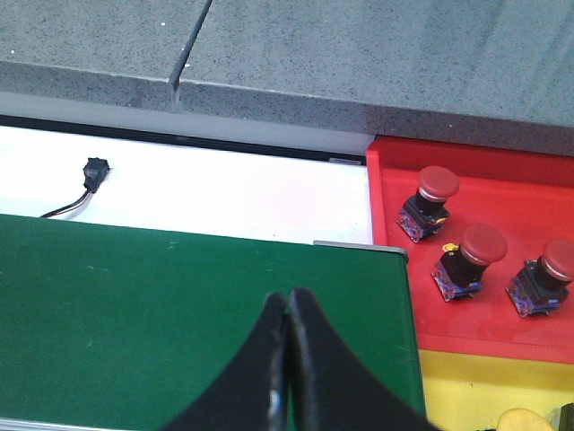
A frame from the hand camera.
Would a sideways shift to the camera's left take the gripper away from or toward the red button at (482, 241)?
away from
If I nudge the red button at (482, 241) horizontally to increase its separation from the gripper, does it move right or left?
right
